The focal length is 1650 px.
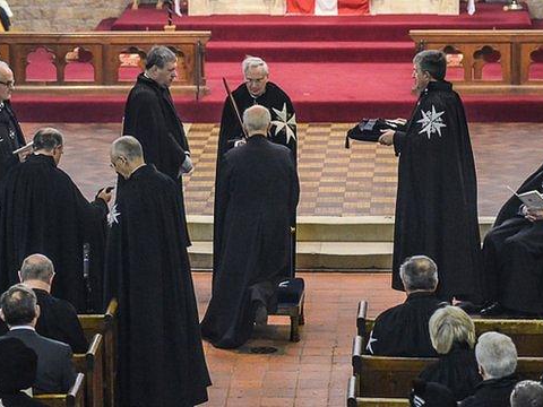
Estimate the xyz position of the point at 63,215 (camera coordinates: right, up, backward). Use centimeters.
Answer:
(-127, -7, -1011)

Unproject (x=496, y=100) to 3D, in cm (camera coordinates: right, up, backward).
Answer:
(238, 110, -1749)

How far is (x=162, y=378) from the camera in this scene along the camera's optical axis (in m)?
9.76

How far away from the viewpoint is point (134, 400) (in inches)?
386

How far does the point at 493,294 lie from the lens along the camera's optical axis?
11.6 meters

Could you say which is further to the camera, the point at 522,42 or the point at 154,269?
the point at 522,42

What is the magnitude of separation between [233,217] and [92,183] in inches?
147

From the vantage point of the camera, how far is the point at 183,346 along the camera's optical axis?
981 cm

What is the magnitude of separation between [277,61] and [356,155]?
13.2 feet

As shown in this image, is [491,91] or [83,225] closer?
[83,225]

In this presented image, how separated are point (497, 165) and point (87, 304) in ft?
19.6

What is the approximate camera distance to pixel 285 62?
64.4ft

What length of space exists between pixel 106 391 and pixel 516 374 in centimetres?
270

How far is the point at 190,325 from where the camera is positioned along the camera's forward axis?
9.85 metres

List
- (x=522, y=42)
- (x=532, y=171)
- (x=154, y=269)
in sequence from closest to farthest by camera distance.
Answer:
(x=154, y=269) < (x=532, y=171) < (x=522, y=42)

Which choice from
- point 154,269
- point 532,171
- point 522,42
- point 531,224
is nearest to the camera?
point 154,269

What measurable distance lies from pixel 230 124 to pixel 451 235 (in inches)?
72.0

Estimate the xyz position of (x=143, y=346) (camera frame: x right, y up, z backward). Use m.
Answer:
(-0.76, -0.84, -9.73)

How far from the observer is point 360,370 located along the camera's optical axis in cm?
856

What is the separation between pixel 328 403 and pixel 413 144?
196 cm

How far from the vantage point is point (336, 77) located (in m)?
18.8

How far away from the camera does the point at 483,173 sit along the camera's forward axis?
1502 cm

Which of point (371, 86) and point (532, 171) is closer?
point (532, 171)
